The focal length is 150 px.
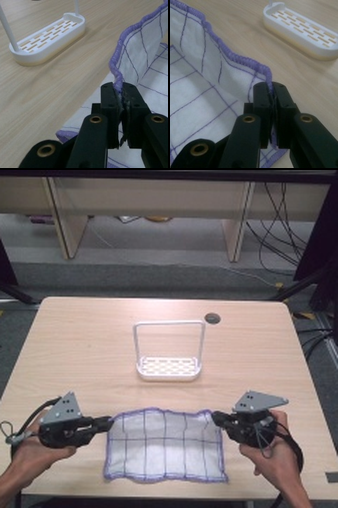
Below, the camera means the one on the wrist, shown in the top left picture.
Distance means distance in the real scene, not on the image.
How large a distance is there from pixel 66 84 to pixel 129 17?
10.55 inches

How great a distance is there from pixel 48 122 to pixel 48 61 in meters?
0.119

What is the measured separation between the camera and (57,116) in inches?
8.13

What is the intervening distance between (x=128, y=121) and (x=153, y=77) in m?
0.194

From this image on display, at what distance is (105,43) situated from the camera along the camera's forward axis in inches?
12.17

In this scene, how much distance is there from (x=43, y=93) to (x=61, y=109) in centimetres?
4.1

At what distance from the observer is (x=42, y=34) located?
314 mm

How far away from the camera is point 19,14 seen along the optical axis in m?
0.393

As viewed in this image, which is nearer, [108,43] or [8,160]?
[8,160]

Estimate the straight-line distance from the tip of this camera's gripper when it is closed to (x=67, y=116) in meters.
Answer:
0.111

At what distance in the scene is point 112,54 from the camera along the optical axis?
0.943 feet

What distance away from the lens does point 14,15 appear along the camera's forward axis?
391 mm

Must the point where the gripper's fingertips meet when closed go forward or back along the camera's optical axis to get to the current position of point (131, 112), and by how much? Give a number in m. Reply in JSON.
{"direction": "back", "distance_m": 0.036}

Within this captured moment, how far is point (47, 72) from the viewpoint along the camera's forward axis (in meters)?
0.261

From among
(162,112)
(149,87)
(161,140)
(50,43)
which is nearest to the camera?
(161,140)

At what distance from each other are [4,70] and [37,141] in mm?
143

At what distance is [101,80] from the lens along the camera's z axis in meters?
0.244

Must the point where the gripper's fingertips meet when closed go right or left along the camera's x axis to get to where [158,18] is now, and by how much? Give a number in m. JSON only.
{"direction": "right", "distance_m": 0.071}

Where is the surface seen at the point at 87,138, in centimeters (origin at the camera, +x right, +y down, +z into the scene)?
(0.2, 2.1, 5.9)

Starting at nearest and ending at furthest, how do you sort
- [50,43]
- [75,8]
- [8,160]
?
[8,160]
[50,43]
[75,8]

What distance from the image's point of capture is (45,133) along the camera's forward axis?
0.631 ft

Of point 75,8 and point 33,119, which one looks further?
point 75,8

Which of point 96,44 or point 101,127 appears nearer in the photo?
point 101,127

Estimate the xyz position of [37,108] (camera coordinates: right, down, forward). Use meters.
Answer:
(-0.062, 0.033, 0.216)

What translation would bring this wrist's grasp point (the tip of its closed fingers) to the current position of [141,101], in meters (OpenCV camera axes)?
(0.006, 0.002, -0.032)

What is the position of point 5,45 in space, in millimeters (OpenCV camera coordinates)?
(-148, -73, 312)

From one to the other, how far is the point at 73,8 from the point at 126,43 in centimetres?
31.0
